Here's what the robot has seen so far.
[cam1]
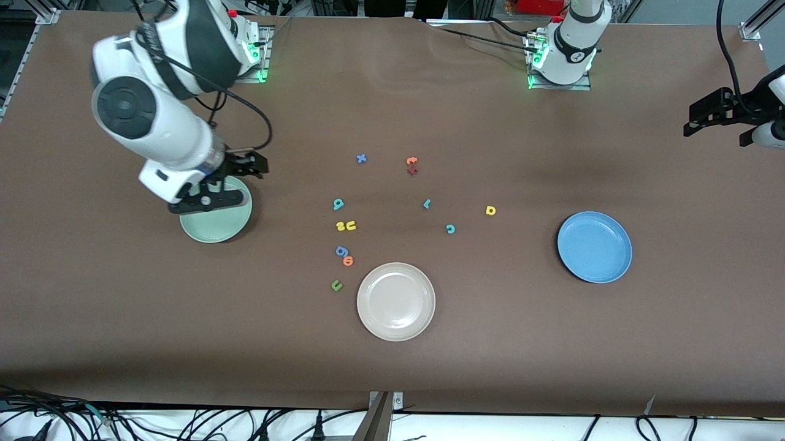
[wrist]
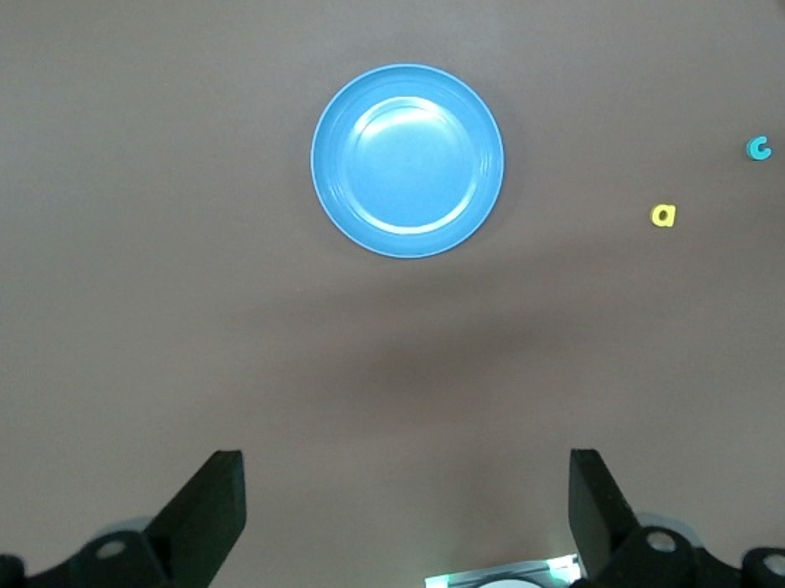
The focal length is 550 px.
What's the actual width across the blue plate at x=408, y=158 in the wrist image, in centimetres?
19.9
